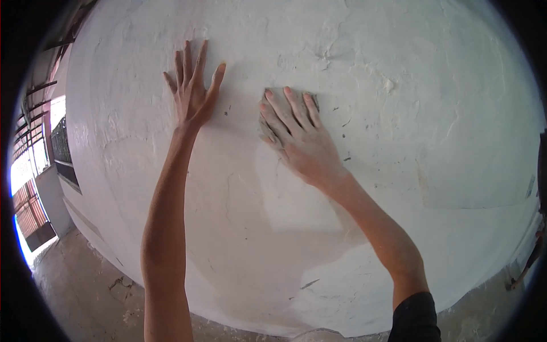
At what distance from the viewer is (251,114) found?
298 millimetres

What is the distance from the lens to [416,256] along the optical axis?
0.741 ft

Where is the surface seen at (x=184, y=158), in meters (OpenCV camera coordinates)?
(-0.160, -0.024, 0.254)

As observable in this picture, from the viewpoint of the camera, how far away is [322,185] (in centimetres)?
27.5

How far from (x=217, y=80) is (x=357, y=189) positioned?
0.30 metres

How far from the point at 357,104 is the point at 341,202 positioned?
16.7 centimetres

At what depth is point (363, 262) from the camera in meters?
0.43

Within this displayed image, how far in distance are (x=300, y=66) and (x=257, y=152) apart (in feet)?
0.57

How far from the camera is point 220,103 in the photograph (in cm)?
29.4

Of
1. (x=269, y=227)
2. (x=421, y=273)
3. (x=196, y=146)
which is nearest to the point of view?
(x=421, y=273)

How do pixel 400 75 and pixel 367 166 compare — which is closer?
pixel 400 75

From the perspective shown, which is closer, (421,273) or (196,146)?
(421,273)

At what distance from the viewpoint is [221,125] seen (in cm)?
31.3

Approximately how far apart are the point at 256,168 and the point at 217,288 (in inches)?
24.28

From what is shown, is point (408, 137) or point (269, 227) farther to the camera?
point (269, 227)

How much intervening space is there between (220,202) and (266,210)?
0.358 ft

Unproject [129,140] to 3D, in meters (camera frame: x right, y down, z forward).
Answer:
(-0.443, -0.096, 0.358)

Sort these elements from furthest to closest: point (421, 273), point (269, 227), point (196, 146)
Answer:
point (269, 227), point (196, 146), point (421, 273)

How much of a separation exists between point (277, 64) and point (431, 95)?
0.30 meters

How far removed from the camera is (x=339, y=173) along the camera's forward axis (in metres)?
0.27

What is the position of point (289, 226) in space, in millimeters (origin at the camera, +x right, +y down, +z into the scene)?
(16, 123, 398)

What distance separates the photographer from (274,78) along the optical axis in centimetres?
26.5

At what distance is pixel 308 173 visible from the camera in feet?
0.92
